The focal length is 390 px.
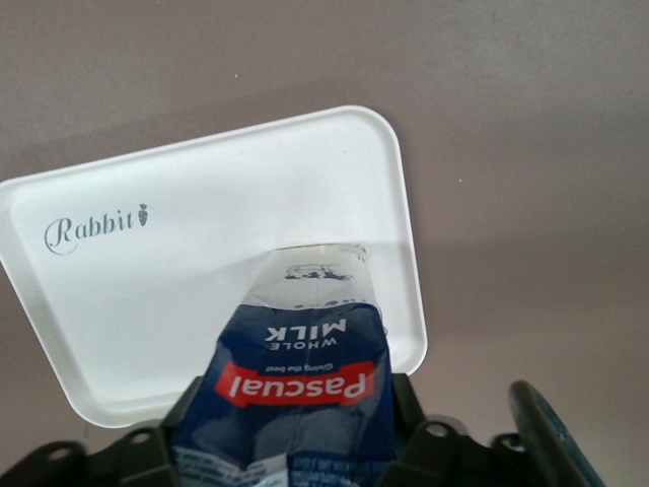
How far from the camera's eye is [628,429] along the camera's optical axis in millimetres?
354

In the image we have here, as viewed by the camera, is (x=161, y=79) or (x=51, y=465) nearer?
(x=51, y=465)

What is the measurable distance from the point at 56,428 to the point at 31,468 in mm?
337

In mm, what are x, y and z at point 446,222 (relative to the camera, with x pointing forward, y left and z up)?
(297, -91, 17)

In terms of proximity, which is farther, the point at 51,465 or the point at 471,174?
the point at 471,174

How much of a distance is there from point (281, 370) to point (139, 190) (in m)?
0.210

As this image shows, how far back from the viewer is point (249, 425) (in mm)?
115

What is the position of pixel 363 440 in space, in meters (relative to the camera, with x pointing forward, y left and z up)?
(0.108, -0.010, -0.054)

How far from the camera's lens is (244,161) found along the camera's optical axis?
27.9 cm

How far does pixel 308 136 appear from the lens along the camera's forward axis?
0.274 m

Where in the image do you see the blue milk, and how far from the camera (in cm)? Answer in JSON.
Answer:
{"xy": [304, 376], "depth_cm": 13.3}

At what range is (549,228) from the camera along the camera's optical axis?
0.298 metres

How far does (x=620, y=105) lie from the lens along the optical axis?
0.884 feet

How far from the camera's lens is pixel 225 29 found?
0.258 m

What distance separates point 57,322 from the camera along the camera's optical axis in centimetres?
31.9

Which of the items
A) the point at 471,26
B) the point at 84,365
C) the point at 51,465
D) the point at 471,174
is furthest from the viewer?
the point at 84,365

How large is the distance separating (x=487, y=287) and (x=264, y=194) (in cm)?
19.0

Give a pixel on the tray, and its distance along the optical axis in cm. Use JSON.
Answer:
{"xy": [203, 255], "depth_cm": 30.0}

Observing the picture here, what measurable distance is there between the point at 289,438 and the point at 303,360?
0.113 feet
